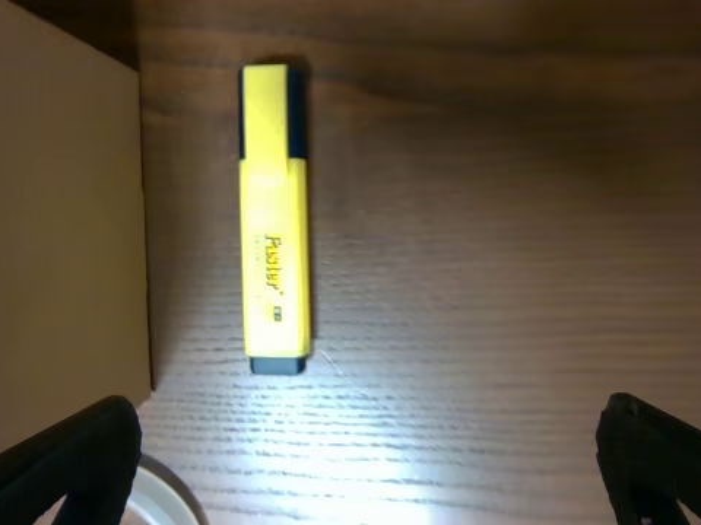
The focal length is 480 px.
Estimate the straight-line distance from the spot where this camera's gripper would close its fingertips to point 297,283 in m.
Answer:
0.09

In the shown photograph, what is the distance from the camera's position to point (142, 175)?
193mm

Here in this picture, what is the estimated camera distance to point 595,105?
17.5 cm

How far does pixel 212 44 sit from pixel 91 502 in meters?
0.16

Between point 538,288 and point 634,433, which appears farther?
point 538,288

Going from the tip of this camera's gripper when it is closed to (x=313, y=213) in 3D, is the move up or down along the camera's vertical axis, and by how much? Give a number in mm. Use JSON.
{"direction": "up", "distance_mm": 54}

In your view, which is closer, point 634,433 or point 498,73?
point 634,433

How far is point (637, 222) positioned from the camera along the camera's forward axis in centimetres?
17.8

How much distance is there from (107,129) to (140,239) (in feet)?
0.15

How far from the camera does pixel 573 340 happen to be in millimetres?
186

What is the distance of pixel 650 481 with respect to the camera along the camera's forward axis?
0.254 ft

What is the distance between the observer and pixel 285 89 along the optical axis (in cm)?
17.1

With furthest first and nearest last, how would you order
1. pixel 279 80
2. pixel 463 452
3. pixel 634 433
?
1. pixel 463 452
2. pixel 279 80
3. pixel 634 433

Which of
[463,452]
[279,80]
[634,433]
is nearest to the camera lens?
[634,433]

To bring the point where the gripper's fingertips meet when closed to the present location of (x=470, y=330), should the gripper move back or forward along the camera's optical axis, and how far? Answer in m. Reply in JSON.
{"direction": "forward", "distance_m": 0.094}

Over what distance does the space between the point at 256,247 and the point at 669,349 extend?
6.56 inches

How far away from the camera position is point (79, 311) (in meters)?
0.16

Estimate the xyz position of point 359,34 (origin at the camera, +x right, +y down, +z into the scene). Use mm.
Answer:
(4, -87, 179)

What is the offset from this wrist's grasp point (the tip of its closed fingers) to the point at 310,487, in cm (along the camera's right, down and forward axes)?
(-2.0, 6.2, 10.8)

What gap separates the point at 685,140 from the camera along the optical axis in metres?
0.17

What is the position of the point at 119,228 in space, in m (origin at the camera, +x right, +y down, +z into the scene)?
(-0.086, -0.013, 0.178)

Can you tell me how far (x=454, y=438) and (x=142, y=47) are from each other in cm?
20.1

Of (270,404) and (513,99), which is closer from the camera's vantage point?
(513,99)

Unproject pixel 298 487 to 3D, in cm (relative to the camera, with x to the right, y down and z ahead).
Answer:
(-2.2, 9.7, 20.3)

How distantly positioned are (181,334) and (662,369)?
0.20 metres

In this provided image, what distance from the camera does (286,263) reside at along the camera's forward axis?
0.592 feet

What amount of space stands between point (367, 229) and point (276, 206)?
37 mm
